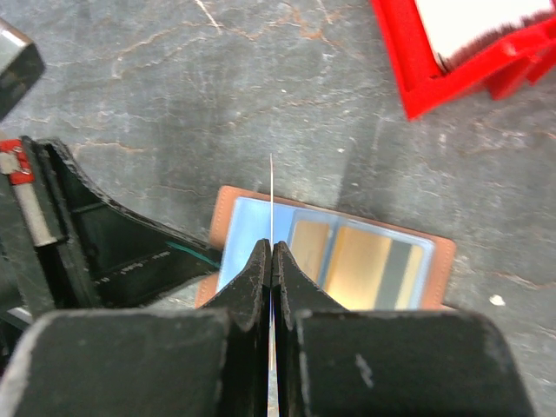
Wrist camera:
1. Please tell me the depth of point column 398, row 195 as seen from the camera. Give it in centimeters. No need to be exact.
23
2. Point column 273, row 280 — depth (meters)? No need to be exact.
0.10
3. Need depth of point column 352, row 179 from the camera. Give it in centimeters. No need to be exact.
24
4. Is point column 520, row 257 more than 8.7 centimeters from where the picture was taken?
yes
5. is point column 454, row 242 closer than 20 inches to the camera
yes
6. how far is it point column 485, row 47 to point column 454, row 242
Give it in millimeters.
113
